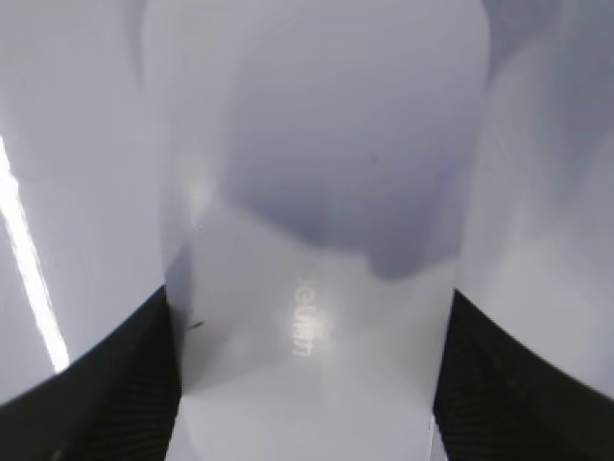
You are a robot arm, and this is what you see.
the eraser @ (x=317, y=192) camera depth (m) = 0.090
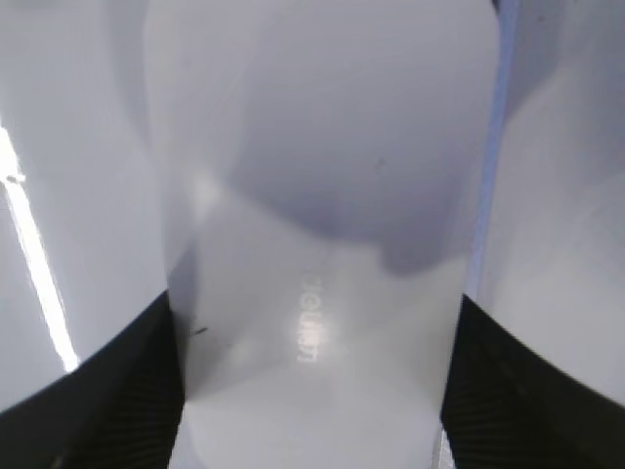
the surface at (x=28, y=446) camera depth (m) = 0.061
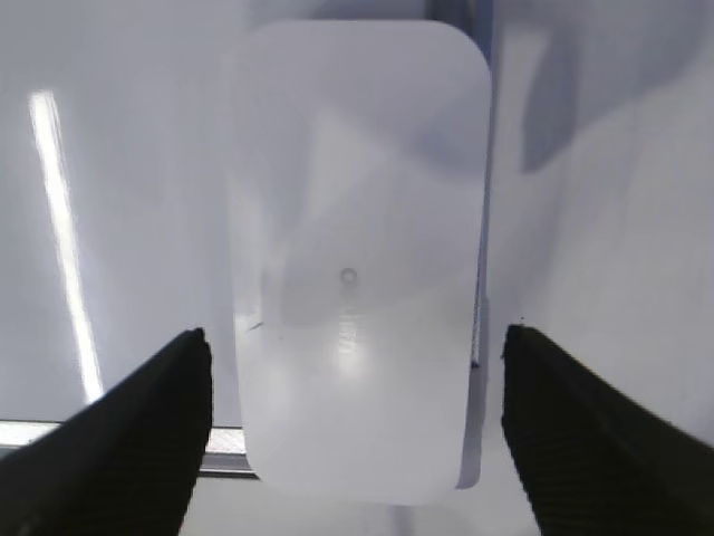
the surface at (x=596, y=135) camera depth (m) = 0.168
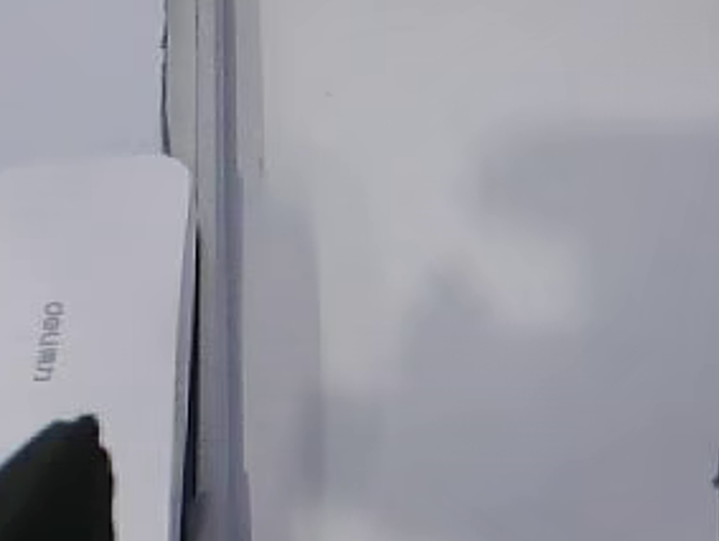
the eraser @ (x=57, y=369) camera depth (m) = 0.296
